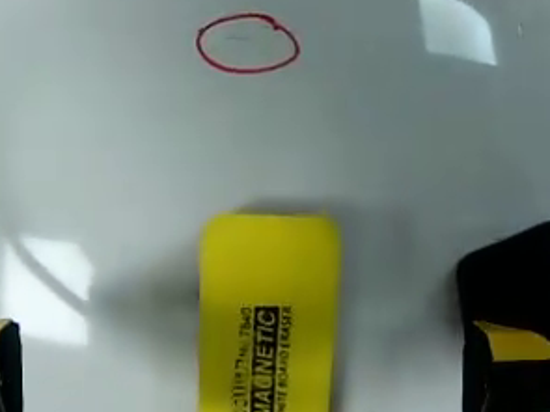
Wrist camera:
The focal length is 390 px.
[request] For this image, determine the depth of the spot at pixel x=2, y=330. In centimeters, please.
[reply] 7.0
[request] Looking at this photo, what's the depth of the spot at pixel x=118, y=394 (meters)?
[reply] 0.149
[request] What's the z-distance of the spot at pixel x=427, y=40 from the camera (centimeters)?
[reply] 17.7
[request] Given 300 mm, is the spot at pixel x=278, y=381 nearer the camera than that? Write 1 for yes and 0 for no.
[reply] 1
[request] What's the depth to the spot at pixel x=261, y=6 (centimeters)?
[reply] 16.8
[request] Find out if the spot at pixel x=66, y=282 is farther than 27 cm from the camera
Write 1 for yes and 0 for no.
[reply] 0
